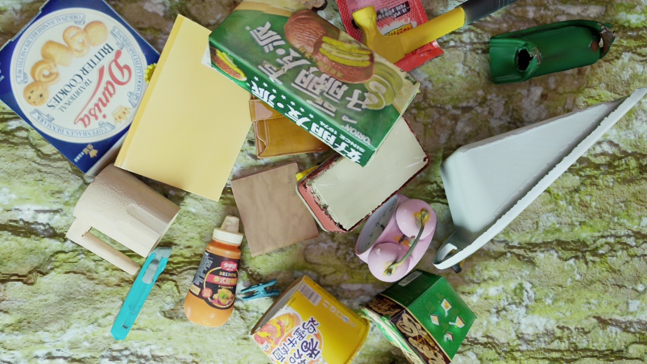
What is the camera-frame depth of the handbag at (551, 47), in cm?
62.6
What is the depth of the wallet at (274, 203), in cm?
65.6
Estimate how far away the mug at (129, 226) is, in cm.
60.9
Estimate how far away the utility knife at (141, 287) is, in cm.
64.8
